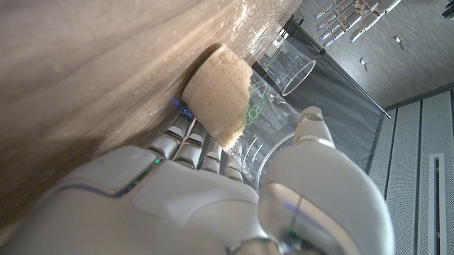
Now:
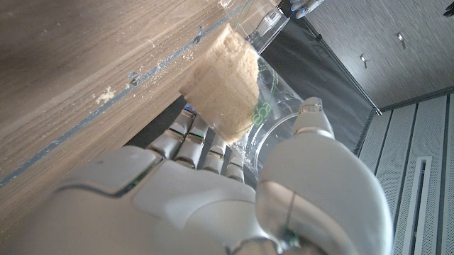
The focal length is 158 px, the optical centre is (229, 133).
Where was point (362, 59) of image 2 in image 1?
[361, 62]
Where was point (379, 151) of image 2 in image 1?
[390, 151]
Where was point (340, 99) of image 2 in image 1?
[349, 108]
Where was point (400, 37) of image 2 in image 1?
[397, 40]
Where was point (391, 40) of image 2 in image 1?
[388, 43]
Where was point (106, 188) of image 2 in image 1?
on the gripper
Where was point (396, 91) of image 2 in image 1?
[399, 90]
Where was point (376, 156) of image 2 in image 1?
[387, 157]
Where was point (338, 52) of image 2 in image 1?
[337, 58]
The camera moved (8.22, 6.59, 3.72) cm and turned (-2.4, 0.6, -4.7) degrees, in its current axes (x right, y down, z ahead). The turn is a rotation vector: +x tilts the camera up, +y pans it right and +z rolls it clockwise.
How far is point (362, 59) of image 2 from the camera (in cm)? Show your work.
In image 1: (361, 62)
Lens distortion: small, but non-square pixels can throw off triangulation
Depth ~ 173.8 cm
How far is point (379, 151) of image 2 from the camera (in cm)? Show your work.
In image 1: (390, 151)
Lens distortion: small
Without the rotation = (390, 151) rotated by (2.4, -0.6, 4.7) degrees = (384, 157)
Disparity in y = 157 - 151 = 6 px, too small to triangulate
Depth ~ 162.0 cm
